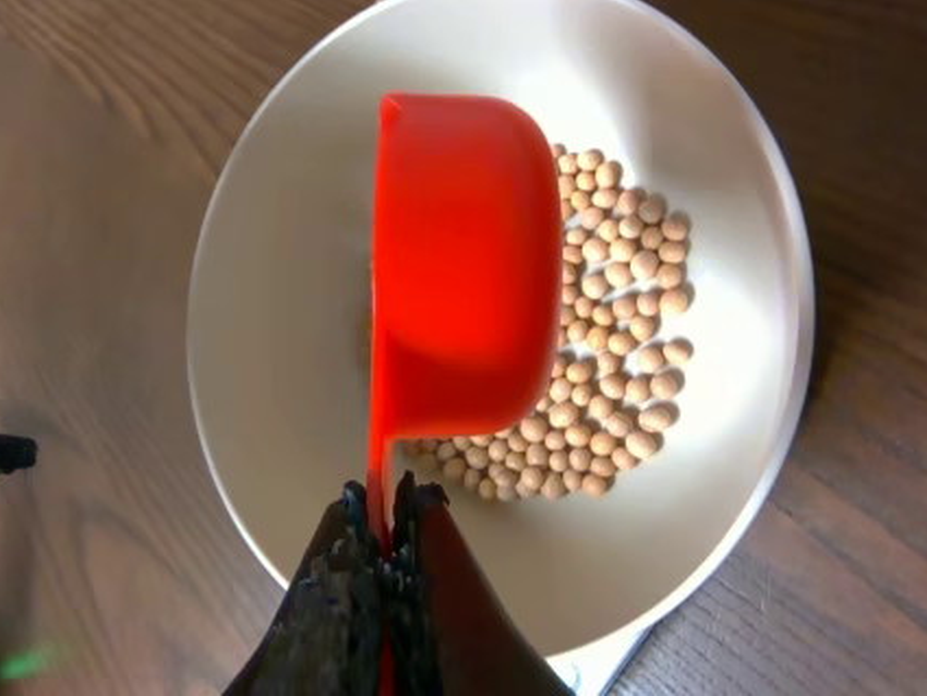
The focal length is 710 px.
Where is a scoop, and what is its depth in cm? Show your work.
Pixel: (467, 212)
Edge pixels: (373, 318), (554, 323)
Size in pixels = sqrt((554 - 373)^2 + (323 - 318)^2) = 181 px
True size: about 2.5 cm
Distance = focal length * true size / size in pixels = 710 * 2.5 / 181 = 9.8 cm
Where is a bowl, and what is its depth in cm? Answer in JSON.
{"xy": [531, 38], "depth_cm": 17.9}
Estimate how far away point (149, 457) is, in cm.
38.7
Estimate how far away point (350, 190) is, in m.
0.240
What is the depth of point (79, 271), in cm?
44.5
